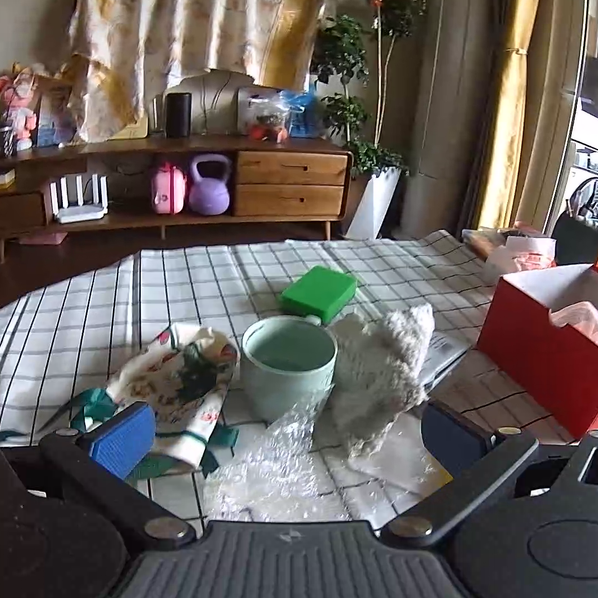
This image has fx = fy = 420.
<question>Compared with 70 millimeters, is the mug wider?</question>
<answer>Yep.</answer>
<question>Which way, left or right, should the fluffy cloth at [381, 357] be dragged across the image to reach the mug?</question>
<answer>left</answer>
